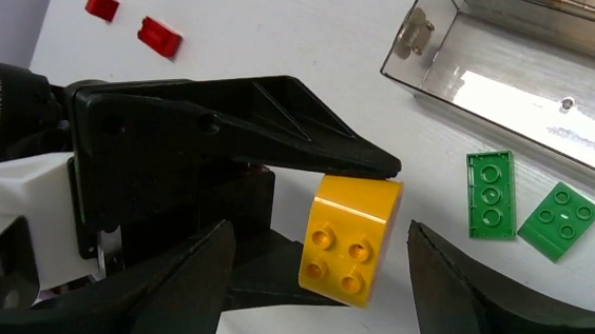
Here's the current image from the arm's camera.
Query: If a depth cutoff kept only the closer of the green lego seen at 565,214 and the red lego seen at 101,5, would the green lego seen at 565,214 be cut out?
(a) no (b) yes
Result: a
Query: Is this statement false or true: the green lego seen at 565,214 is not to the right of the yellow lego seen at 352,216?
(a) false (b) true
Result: a
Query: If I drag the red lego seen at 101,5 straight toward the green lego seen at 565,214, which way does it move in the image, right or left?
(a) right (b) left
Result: a
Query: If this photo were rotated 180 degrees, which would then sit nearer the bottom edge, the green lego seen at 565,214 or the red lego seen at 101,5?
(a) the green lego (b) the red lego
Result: b
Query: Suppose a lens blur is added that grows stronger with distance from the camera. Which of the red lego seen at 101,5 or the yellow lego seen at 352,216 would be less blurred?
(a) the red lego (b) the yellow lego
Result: b
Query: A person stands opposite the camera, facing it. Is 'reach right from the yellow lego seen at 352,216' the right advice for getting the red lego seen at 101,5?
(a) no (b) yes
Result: b
